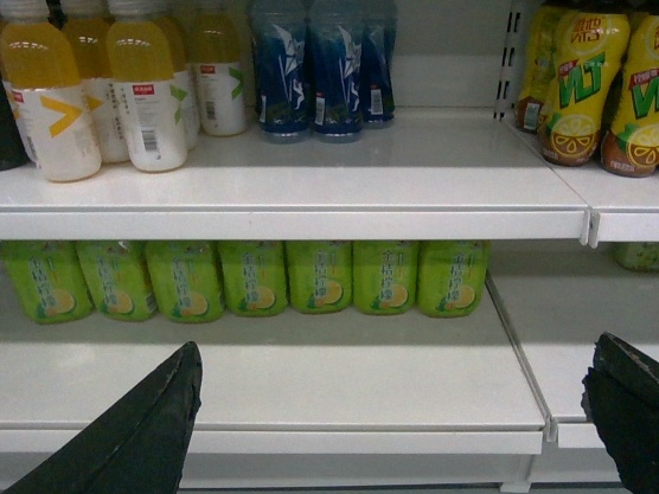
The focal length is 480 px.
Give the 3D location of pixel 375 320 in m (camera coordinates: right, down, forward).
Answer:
(0.071, 0.113, 0.732)

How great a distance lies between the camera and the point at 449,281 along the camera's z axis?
2.261ft

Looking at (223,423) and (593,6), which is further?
(223,423)

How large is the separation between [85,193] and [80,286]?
26.1cm

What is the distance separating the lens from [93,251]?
26.62 inches

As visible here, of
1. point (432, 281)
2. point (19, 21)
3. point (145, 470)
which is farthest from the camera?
point (432, 281)

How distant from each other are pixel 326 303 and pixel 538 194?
353 mm

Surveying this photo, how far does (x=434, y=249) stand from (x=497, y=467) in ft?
1.036

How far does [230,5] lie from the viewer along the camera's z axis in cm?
66.5

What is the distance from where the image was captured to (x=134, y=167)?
1.913 ft

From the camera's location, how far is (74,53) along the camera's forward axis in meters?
0.522

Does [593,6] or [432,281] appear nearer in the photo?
[593,6]

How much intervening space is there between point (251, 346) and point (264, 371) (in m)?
0.053

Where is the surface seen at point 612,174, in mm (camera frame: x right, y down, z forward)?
(337, -87, 550)

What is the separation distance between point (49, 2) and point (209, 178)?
0.256 metres

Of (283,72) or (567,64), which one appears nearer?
(567,64)

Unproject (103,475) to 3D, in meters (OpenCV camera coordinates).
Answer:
(-0.031, 0.032, 0.067)

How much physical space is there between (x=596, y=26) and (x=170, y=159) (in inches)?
19.42

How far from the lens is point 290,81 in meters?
0.624

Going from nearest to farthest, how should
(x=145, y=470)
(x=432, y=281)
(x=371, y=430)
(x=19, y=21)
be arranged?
(x=145, y=470) < (x=19, y=21) < (x=371, y=430) < (x=432, y=281)

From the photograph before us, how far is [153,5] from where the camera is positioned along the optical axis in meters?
0.506

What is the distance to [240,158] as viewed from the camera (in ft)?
2.005

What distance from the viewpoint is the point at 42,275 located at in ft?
2.273
